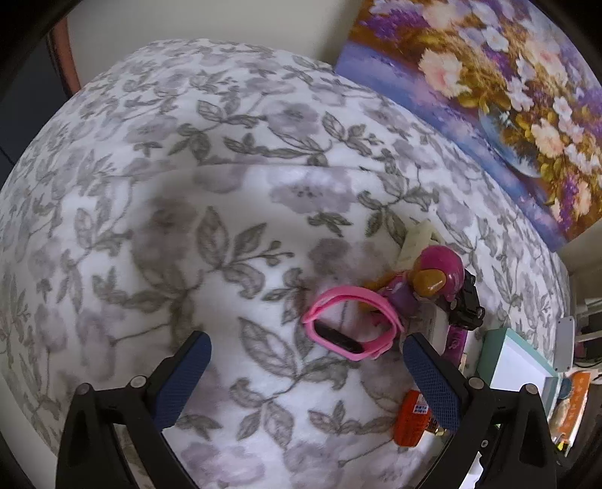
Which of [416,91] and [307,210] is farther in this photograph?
[416,91]

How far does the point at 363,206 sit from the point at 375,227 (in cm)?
2.3

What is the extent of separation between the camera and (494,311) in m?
0.202

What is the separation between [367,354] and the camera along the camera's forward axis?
0.479ft

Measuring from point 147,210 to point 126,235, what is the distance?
1.12 inches

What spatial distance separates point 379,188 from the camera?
0.206 metres

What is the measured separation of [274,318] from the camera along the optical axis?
0.531 feet

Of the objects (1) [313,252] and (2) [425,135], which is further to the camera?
(2) [425,135]

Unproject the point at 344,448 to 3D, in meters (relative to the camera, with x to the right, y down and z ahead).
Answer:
(0.032, 0.149, 0.141)

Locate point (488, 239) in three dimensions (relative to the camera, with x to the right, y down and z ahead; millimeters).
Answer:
(234, -32, 225)

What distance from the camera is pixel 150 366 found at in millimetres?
131

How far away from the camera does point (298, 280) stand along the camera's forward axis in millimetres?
173

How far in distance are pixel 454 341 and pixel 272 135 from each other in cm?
26.0

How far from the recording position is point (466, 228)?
222 millimetres

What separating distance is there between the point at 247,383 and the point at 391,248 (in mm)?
162

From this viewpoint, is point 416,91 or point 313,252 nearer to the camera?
point 313,252

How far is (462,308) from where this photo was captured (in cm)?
15.6

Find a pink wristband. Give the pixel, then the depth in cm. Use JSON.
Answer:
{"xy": [354, 323], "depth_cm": 17.2}
